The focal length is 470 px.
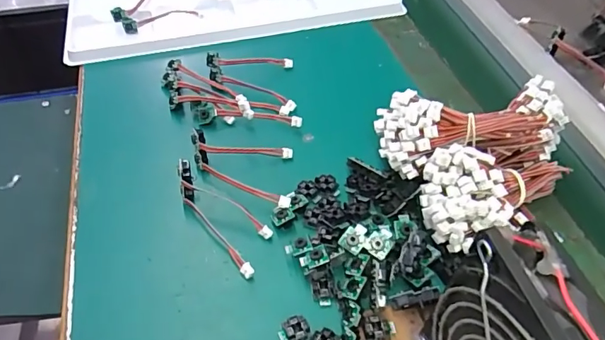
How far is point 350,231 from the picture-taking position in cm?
31.9

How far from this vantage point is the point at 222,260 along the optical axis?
1.044ft

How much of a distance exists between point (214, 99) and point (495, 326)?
10.68 inches

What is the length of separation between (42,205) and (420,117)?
61.1cm

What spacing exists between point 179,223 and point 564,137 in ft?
0.95

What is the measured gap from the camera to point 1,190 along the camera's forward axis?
68.6 centimetres

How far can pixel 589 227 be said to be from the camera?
0.36 metres

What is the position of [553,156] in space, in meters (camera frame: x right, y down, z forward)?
(0.180, -0.011, 0.370)

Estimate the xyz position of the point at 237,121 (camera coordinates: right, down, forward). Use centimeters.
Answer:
(-5.6, -4.1, 39.7)

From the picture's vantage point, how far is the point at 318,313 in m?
0.30

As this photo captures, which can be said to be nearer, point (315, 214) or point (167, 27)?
point (315, 214)

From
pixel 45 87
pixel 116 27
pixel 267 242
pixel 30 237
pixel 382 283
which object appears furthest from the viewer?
pixel 45 87

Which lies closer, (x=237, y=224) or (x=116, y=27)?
(x=237, y=224)

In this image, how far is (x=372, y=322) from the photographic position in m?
0.29

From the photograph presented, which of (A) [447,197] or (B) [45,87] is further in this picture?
(B) [45,87]

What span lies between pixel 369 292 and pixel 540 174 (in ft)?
0.49

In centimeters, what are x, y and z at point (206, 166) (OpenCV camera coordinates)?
(-7.4, -0.3, 35.4)

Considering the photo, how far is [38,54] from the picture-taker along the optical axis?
0.92 meters

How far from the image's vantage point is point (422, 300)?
30.0cm

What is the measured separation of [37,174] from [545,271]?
0.70 metres

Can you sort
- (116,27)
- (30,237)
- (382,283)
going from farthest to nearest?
(30,237), (116,27), (382,283)

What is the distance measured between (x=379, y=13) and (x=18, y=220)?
0.61m

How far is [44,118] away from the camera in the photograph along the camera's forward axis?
0.77 meters
